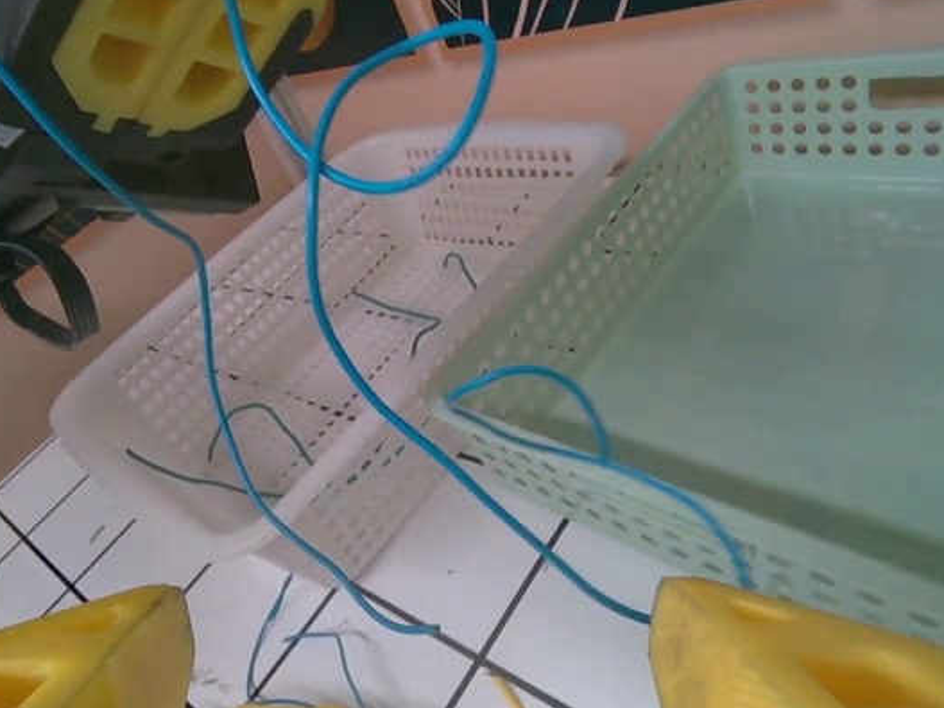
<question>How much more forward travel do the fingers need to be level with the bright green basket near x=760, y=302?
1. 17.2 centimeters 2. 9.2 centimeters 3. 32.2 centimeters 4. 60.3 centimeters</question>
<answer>3</answer>
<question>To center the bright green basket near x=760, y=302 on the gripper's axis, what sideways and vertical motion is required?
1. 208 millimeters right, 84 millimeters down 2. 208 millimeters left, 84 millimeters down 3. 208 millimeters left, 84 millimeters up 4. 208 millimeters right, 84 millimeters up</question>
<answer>1</answer>
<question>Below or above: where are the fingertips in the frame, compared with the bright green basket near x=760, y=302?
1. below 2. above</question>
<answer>1</answer>
